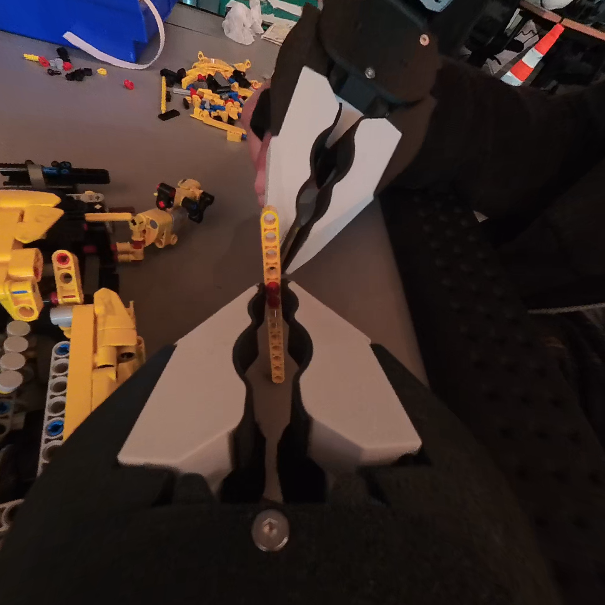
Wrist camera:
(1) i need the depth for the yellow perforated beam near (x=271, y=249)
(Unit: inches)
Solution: 5.2
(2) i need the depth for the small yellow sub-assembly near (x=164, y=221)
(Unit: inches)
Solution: 7.7
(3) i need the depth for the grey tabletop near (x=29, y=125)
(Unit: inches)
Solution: 10.4
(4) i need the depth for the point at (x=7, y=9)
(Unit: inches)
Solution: 13.0
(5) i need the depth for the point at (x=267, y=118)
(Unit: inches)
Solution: 6.9
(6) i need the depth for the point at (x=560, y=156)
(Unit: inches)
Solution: 12.7
